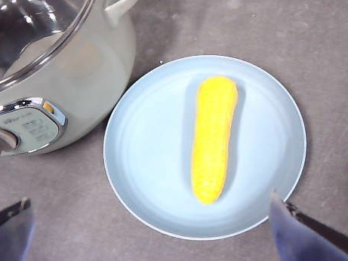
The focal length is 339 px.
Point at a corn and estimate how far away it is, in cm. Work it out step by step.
Position in the image: (213, 138)
Endpoints: (202, 202), (220, 76)
Size in the image = sqrt((220 - 202)^2 + (202 - 76)^2) = 127 px
Actual size: about 13.0 cm
Depth = focal length * actual size / size in the image = 339 * 13.0 / 127 = 34.7 cm
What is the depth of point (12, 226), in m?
0.09
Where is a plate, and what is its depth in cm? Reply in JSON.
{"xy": [148, 136], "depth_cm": 37.7}
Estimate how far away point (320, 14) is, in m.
0.40
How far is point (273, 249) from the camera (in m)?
0.31
